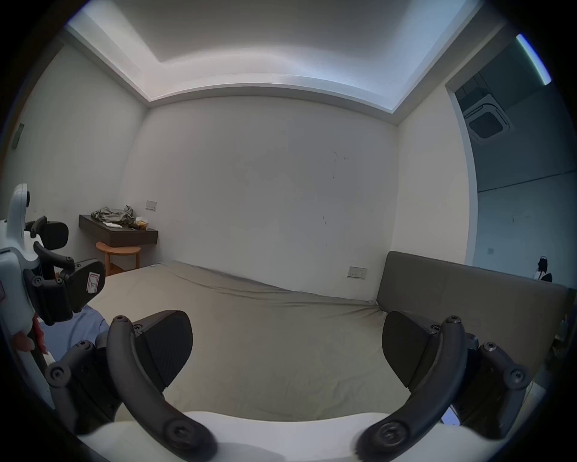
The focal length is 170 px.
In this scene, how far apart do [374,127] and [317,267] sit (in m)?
1.54

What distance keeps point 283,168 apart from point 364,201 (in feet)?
2.56

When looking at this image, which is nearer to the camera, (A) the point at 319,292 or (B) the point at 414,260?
(B) the point at 414,260

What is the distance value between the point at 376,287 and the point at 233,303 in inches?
49.36

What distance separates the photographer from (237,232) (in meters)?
1.45

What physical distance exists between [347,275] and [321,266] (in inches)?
10.28

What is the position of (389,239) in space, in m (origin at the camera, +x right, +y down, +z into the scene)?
(0.939, 0.080, 1.420)

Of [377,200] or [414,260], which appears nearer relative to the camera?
[414,260]

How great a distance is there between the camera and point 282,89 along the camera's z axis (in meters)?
1.30

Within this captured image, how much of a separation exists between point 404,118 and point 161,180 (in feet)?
8.74

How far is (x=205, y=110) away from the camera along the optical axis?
1449mm

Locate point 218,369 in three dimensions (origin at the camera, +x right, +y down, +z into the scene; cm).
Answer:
(-24.4, 48.1, 43.5)

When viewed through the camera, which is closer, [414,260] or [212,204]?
[414,260]

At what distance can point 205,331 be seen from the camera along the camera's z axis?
0.62 m

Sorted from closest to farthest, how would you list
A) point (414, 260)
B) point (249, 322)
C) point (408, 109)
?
1. point (249, 322)
2. point (414, 260)
3. point (408, 109)

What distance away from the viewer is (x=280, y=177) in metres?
1.44

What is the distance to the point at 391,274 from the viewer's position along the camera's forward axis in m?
1.23

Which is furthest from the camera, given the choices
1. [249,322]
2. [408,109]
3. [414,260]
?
[408,109]

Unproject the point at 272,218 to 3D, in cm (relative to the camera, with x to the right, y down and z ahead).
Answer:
(-13.5, -10.9, 144.1)

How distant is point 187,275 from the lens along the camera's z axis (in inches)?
46.50

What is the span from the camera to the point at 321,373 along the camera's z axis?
50.7 cm

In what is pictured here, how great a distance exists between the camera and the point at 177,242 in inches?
57.59

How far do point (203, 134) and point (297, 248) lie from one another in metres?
1.51
